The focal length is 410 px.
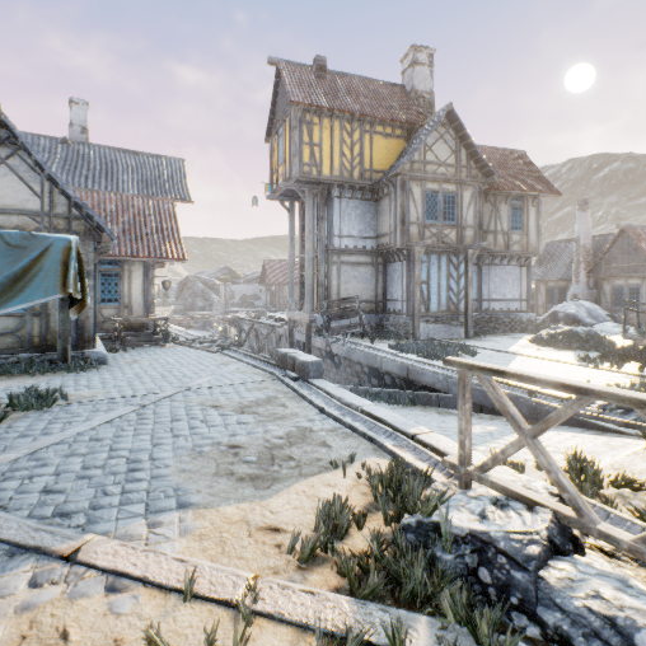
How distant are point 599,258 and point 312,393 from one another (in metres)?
24.8

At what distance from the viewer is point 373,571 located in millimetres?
2838

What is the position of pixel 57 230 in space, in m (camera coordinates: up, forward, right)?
(2.52, 10.86, -7.16)

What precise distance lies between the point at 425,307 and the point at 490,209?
6.38m

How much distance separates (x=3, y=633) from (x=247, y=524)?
1.67 m

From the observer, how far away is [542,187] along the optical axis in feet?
65.8

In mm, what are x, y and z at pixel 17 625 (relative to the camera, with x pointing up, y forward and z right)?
(-1816, 2621, -1851)

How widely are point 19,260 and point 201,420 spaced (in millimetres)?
4614

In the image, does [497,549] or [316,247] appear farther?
[316,247]

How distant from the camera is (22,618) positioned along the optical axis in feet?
8.75

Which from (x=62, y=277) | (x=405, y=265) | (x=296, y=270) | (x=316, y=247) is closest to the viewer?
(x=62, y=277)

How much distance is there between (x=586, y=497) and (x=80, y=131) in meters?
26.2

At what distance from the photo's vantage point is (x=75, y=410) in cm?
709

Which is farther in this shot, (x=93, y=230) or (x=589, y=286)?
(x=589, y=286)

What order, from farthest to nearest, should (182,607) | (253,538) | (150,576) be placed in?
(253,538) > (150,576) > (182,607)

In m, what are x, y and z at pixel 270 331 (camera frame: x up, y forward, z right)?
(-0.19, 11.30, -1.45)

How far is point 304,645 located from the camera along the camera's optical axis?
2.48 m

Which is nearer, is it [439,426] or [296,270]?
[439,426]

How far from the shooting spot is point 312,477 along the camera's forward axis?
4590 millimetres

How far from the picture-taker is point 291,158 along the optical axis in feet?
55.8

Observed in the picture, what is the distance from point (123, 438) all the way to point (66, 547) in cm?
259

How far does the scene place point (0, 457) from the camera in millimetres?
5056

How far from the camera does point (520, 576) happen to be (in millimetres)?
2706
